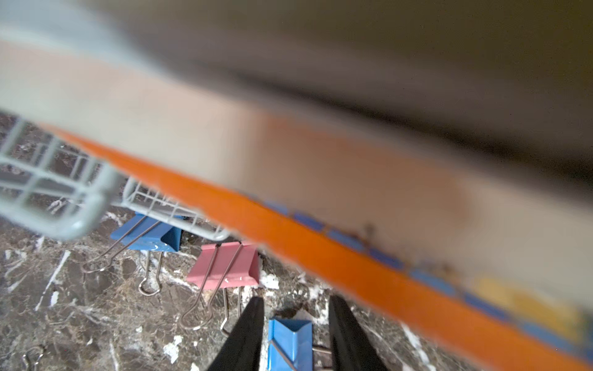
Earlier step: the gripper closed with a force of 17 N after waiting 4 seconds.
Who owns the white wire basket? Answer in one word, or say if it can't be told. Unknown
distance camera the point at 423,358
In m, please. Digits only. 0.145
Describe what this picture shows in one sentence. Colored binder clips and a white wire basket sit on a dark mottled surface, with a large blurry object close to the camera and dark gripper tips at the bottom edge.
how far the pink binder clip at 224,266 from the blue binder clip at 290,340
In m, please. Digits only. 0.071
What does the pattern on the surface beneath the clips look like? It is dark and mottled, with irregular white streaks and patches.
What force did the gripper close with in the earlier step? 17 N
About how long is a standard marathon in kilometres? About 42 kilometres
